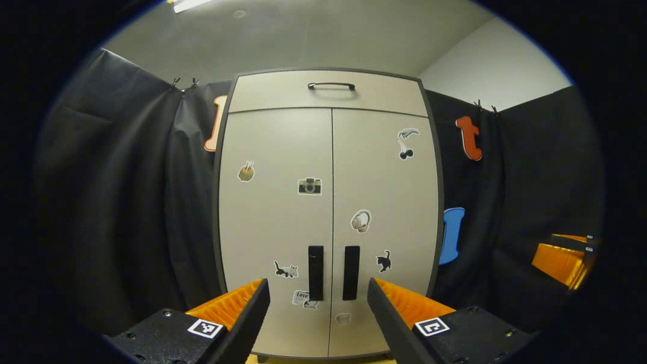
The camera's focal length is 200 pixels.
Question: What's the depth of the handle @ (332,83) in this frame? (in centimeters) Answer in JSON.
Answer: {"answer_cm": 40.6}

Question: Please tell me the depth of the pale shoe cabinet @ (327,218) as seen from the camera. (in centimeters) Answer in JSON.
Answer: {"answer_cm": 35.4}

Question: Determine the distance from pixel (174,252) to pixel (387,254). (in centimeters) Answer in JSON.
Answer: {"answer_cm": 78.1}

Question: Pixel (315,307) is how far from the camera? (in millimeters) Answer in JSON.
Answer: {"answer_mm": 328}

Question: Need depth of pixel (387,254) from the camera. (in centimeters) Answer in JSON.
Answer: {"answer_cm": 34.7}

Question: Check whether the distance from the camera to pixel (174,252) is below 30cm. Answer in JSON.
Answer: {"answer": false}

